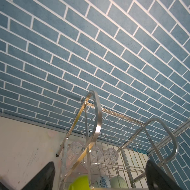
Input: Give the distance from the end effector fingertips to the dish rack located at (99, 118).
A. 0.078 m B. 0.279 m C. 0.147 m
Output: C
